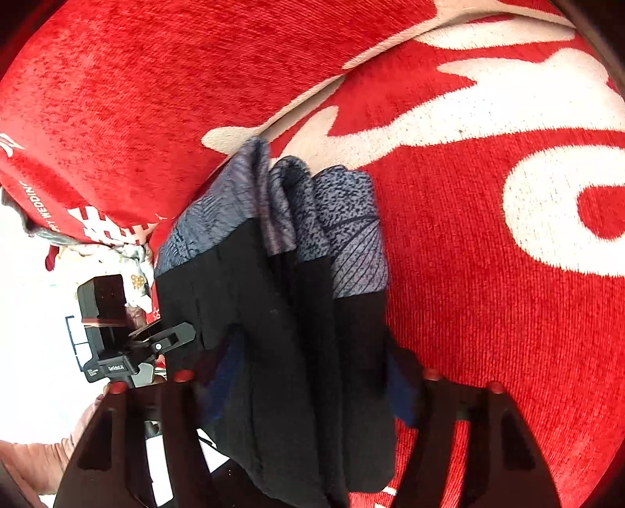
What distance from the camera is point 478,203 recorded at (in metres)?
0.084

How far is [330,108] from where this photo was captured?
0.468ft

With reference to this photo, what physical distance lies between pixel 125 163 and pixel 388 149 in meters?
0.238

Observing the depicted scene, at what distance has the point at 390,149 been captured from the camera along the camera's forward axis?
0.114 metres

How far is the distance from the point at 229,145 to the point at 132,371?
0.219 m

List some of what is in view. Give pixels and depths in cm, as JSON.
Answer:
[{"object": "red blanket", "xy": [489, 312], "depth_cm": 8.0}]

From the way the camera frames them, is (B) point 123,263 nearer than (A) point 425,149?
No

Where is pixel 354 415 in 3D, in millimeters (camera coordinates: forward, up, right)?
(93, -68, 21)

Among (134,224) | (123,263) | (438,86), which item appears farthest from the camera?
(123,263)

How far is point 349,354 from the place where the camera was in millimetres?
96

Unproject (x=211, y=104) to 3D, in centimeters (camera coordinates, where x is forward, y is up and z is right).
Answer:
(12.9, 11.1, -6.7)

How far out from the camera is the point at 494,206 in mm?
78

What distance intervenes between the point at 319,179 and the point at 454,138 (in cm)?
7.0

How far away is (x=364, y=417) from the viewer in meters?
0.093

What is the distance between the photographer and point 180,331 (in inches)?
7.49

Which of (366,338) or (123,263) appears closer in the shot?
(366,338)

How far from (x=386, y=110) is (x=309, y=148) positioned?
64mm

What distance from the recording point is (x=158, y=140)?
0.510ft
